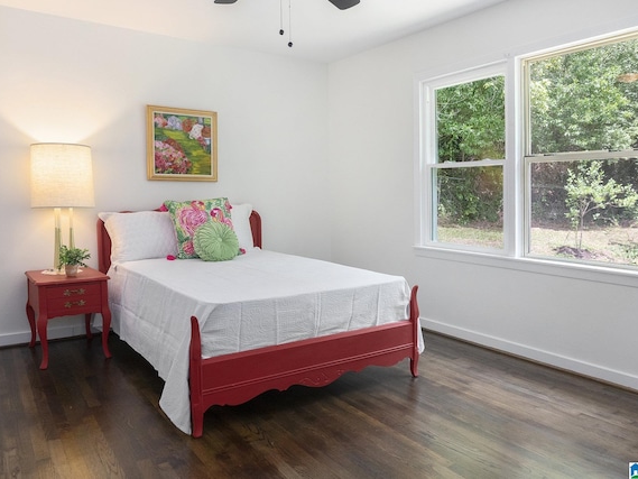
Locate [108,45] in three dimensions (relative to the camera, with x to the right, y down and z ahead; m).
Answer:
(-1.74, -1.60, 4.35)

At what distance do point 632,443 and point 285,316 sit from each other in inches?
69.1

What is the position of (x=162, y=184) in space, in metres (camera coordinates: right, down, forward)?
(-1.39, -0.49, 4.67)

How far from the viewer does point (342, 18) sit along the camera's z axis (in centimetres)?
415

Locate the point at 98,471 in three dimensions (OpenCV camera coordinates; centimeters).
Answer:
(-92, 97, 219)

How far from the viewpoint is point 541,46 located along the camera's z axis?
139 inches

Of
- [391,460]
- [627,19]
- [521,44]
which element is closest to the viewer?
[391,460]

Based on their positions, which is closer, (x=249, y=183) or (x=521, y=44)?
(x=521, y=44)

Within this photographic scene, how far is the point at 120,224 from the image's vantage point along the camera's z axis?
418cm

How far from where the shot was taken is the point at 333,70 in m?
5.53

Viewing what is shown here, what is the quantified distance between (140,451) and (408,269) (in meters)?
2.93

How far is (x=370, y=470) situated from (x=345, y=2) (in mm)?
2583

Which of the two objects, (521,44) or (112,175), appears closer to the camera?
(521,44)

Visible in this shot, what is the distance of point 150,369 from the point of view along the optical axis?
3.53m

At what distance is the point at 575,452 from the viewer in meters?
2.39

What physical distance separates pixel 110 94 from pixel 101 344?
6.74 ft

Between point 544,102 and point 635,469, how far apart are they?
2.37 m

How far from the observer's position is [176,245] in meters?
4.33

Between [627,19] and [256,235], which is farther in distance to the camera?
[256,235]

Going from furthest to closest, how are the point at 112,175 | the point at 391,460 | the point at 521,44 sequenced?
1. the point at 112,175
2. the point at 521,44
3. the point at 391,460

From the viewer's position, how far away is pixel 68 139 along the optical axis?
4.22 metres

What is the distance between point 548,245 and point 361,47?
2.54 meters

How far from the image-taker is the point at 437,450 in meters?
2.40
